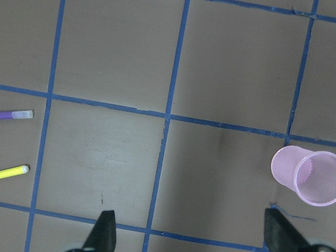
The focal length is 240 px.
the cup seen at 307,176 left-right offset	25.6 centimeters to the right
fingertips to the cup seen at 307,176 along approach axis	31.3 centimeters
